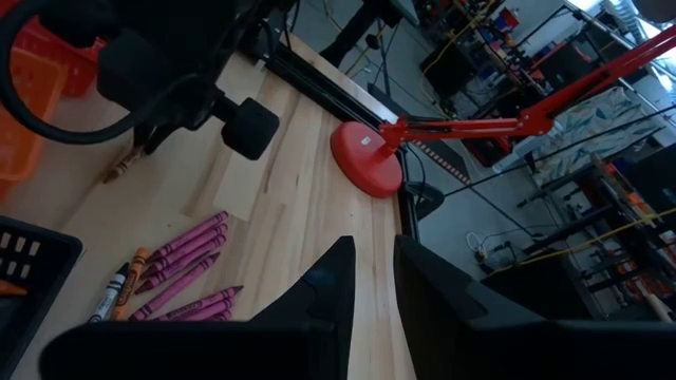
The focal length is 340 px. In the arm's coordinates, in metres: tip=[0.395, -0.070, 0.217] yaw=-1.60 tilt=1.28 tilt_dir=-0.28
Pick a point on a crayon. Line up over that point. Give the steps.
Crayon: at (125, 165)
Going straight down, the gripper lands: below the image
Offset right in the image ≈ -0.090 m
Offset up in the image ≈ 0.171 m
Image right, in the arm's axes = (cos(yaw), sin(yaw)) = (cos(-1.60), sin(-1.60)) = (-0.029, -1.000)
Image up, in the arm's axes = (-sin(yaw), cos(yaw)) = (1.000, -0.029)
Move = offset right × image right + offset up × image up = -0.090 × (-0.029, -1.000) + 0.171 × (1.000, -0.029) = (0.174, 0.085) m
New position = tip + move = (0.395, -0.070) + (0.174, 0.085) = (0.569, 0.015) m
Distance to move = √(0.174² + 0.085²) = 0.194 m
Lined up before the move (within 0.02 m)? 0.194 ≥ 0.02, so no
